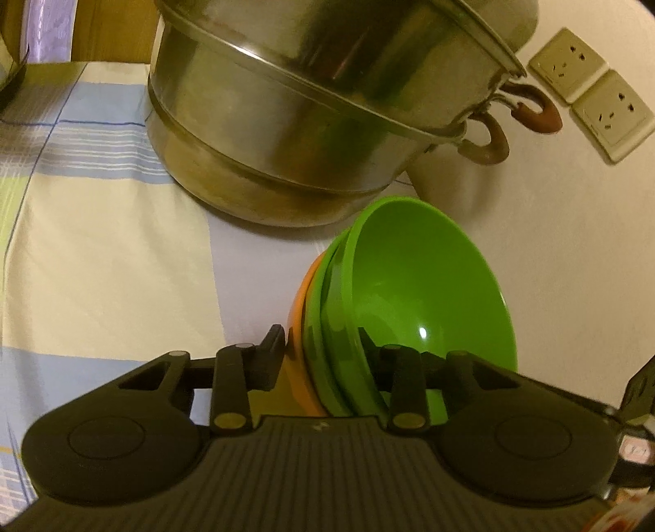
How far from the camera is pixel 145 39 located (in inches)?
9.97

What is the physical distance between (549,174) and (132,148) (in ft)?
1.40

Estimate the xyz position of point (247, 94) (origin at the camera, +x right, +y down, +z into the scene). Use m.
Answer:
(-0.038, -0.086, 0.140)

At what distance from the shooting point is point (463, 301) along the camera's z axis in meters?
0.20

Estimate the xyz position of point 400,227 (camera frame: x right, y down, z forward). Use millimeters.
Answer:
(52, -20, 189)

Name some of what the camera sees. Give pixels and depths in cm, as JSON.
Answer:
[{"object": "large steel steamer pot", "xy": [287, 122], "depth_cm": 15.1}]

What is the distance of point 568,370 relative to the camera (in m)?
0.23

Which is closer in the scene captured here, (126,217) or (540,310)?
(126,217)

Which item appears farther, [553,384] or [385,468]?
[553,384]

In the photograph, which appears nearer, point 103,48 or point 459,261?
point 459,261

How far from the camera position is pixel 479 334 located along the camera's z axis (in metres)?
0.19

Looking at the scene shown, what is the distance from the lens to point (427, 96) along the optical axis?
146 millimetres

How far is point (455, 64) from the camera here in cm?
12.6

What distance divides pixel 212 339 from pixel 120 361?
6.6 cm

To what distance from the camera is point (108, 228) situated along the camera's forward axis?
18.7cm

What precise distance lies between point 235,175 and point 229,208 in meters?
0.04

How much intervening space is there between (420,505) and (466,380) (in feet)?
0.15

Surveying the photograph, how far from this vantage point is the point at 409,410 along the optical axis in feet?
0.21
